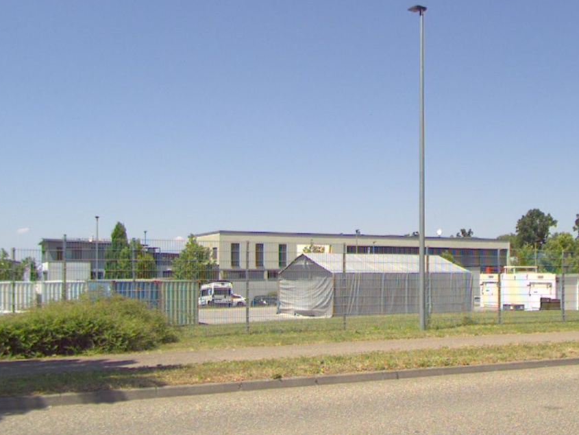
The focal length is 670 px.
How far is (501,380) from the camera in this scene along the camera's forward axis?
8432 mm

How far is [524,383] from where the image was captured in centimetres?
807

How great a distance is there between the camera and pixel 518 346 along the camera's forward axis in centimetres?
1049

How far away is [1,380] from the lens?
23.7 ft

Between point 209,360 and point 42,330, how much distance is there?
3994mm

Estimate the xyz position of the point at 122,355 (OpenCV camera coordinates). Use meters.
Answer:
(-2.64, 2.10, 10.76)

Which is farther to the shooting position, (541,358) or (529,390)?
(541,358)

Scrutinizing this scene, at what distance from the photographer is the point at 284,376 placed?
8.21m

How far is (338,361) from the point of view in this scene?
28.7ft

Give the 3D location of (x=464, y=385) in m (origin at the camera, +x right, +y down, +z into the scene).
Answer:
(2.14, 1.97, 8.00)

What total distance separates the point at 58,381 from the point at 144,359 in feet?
8.19

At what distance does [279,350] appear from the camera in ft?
36.2

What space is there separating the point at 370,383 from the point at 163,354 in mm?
3875

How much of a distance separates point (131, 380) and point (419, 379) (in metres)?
3.53

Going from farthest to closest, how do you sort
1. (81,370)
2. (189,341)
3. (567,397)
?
(189,341)
(81,370)
(567,397)

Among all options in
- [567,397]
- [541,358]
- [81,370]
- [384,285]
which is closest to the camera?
[567,397]

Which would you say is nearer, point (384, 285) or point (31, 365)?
point (31, 365)

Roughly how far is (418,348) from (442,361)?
0.84 metres

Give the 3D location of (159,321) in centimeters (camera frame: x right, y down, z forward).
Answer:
(-258, 202, 1360)

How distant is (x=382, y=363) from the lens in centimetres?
893

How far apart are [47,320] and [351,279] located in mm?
34081

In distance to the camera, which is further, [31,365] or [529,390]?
[31,365]

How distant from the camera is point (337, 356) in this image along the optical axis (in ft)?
30.3
